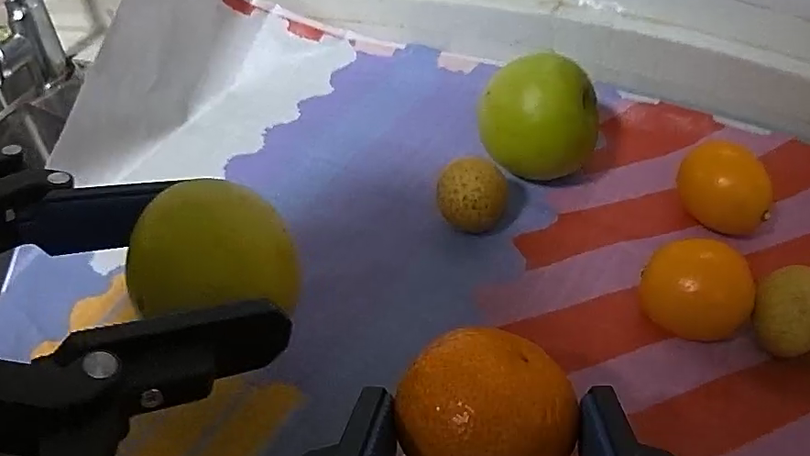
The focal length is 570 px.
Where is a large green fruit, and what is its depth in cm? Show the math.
Location: (536, 107)
Opposite edges: (538, 52), (538, 180)
Size in pixels = 180 - 52 = 128 px
Actual size ~ 4.8 cm
Distance from the camera = focal length * actual size / size in pixels = 570 * 4.8 / 128 = 21.4 cm
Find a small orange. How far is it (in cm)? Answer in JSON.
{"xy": [725, 186], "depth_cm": 18.2}
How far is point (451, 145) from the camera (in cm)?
24.1
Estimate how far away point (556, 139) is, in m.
0.198
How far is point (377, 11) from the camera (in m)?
0.288
